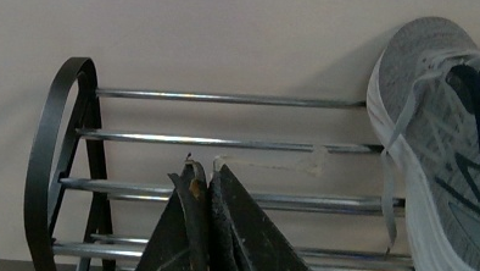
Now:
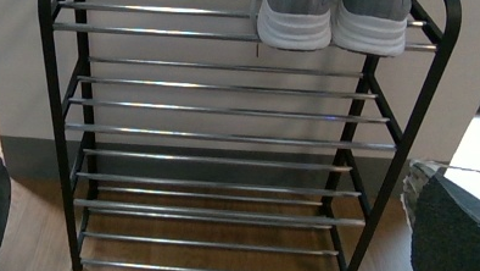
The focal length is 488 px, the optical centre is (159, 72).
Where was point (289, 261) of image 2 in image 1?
out of view
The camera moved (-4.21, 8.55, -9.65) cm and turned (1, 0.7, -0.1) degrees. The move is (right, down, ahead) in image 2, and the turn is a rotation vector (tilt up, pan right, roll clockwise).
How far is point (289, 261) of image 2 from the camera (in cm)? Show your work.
In image 1: out of view, so can't triangulate
Estimated depth ≈ 84.2 cm
